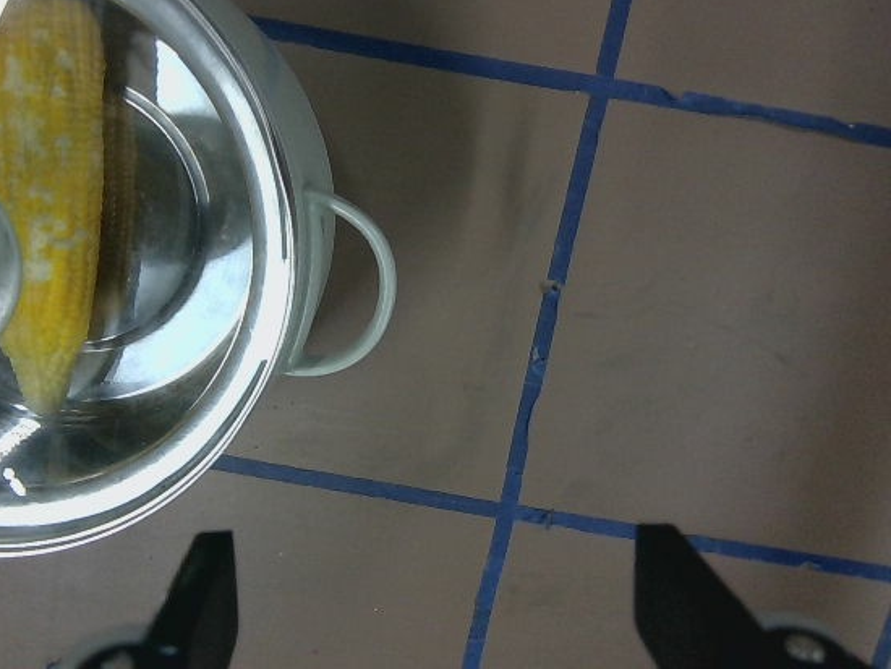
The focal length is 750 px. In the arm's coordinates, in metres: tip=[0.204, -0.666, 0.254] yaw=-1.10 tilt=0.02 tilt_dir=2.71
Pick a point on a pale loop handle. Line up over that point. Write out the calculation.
Pale loop handle: pixel (310, 365)
Where the gripper would land: (408, 337)
Offset right in the picture ≈ -0.040 m
Offset up in the picture ≈ 0.012 m (measured in the arm's xy plane; from this camera angle, the point appears below the landing spot)
Picture right, in the arm's axes = (cos(yaw), sin(yaw)) = (cos(-1.10), sin(-1.10)) = (0.454, -0.891)
Picture up, in the arm's axes = (-sin(yaw), cos(yaw)) = (0.891, 0.454)
Move = offset right · picture right + offset up · picture up = -0.040 · (0.454, -0.891) + 0.012 · (0.891, 0.454) = (-0.007, 0.041) m
Target = tip + move = (0.204, -0.666) + (-0.007, 0.041) = (0.197, -0.625) m
Length of the move = √((-0.007)² + 0.041²) = 0.042 m
Already lined up (within 0.02 m)? 0.042 ≥ 0.02, so no
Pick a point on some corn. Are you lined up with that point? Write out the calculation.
Corn: pixel (39, 65)
Where the gripper would land: (408, 337)
Offset right in the picture ≈ -0.146 m
Offset up in the picture ≈ 0.130 m
Picture right, in the arm's axes = (cos(yaw), sin(yaw)) = (cos(-1.10), sin(-1.10)) = (0.454, -0.891)
Picture up, in the arm's axes = (-sin(yaw), cos(yaw)) = (0.891, 0.454)
Move = offset right · picture right + offset up · picture up = -0.146 · (0.454, -0.891) + 0.130 · (0.891, 0.454) = (0.050, 0.189) m
Target = tip + move = (0.204, -0.666) + (0.050, 0.189) = (0.254, -0.477) m
Length of the move = √(0.050² + 0.189²) = 0.196 m
Lined up (within 0.02 m)? 0.196 ≥ 0.02, so no
